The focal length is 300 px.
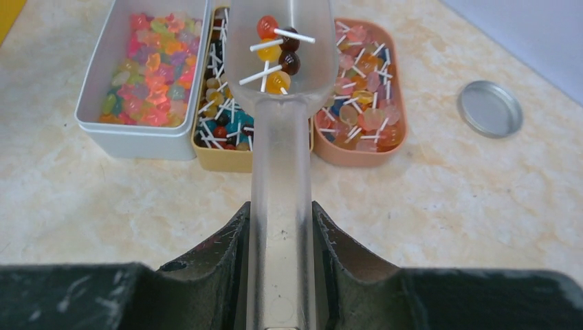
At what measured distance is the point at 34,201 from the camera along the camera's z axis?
0.28 metres

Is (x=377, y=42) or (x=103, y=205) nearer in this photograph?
(x=103, y=205)

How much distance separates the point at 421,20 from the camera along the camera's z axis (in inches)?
17.87

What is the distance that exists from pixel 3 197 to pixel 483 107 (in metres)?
0.56

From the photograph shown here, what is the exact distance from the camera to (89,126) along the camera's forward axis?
0.26 metres

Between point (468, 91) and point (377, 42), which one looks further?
point (468, 91)

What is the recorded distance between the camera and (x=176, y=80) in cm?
33.3

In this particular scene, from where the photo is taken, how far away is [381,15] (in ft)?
1.47

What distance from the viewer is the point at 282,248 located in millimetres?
109

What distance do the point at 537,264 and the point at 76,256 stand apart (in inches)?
18.42

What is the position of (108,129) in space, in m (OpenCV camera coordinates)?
(-0.164, -0.033, 0.263)

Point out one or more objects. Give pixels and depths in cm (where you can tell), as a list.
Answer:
- grey tin (137, 141): 27.8 cm
- tan tin (223, 159): 29.1 cm
- candies (148, 75): 33.1 cm
- frosted clear plastic scoop (278, 172)

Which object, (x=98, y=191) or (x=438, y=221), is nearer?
(x=98, y=191)

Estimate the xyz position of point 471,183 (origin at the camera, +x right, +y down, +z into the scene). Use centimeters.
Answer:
(21.3, 2.0, 34.8)

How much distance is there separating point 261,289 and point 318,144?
225 millimetres

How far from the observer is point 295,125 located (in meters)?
0.13

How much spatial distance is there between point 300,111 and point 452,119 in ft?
1.06

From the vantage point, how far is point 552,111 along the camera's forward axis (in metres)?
0.41
